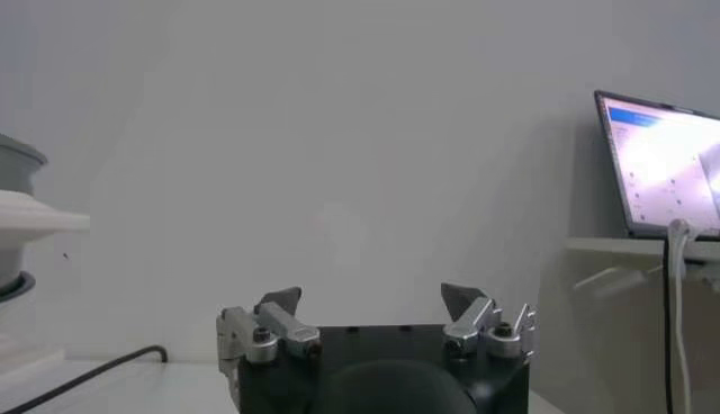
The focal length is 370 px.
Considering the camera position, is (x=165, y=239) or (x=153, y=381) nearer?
(x=153, y=381)

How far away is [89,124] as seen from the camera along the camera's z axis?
0.473 m

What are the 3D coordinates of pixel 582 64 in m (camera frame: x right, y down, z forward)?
(0.403, -0.273, 0.672)

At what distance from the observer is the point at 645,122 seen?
2.125 ft

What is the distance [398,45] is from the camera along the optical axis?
0.587 metres

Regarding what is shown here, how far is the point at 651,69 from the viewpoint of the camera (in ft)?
2.335

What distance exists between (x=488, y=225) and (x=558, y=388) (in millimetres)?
306

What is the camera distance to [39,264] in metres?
0.465

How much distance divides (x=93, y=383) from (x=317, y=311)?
0.273 meters

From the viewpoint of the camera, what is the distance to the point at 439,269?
0.591 m

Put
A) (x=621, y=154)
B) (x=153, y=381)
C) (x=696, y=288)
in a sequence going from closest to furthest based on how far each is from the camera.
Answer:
1. (x=153, y=381)
2. (x=696, y=288)
3. (x=621, y=154)

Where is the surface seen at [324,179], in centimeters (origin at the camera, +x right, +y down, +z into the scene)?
(-5.6, -5.1, 55.4)

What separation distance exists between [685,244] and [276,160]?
1.698 ft

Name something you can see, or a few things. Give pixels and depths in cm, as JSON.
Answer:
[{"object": "open laptop", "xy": [664, 169], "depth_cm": 61.5}]

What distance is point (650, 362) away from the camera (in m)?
0.538

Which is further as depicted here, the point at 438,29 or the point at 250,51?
the point at 438,29

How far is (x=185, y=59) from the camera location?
50.5 centimetres

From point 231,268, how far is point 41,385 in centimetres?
22.9
